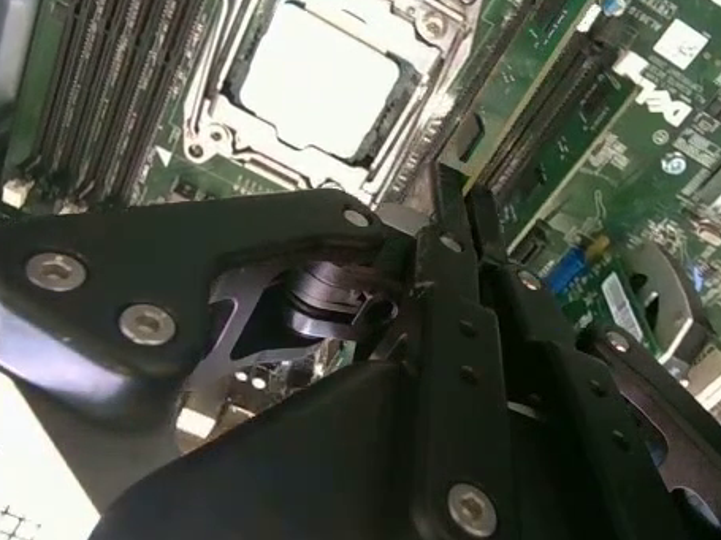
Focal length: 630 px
### The CPU located at (311, 73) or the spot at (224, 330): which one is nearer the camera?
I'd say the spot at (224, 330).

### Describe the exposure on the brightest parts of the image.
Overexposed, washed out to white

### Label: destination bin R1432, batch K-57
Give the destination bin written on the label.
The destination bin is R1432.

### Let me know the depth of the spot at (43, 119). Roughly is fine.
It's 23 centimeters away.

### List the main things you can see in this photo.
A black robotic gripper with metal screws is in front of a green circuit board that has a silver processor, dark memory slots and a blue part.

### Now determine: the spot at (181, 328) or the spot at (455, 173), which is farther from the camera?
Probably the spot at (455, 173).

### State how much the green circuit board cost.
The photo doesn't show what the board cost, so I can't tell.

### Compute the norm of the vector from the CPU located at (311, 73) to the spot at (455, 173). Roughly is fine.
approx 7 centimeters

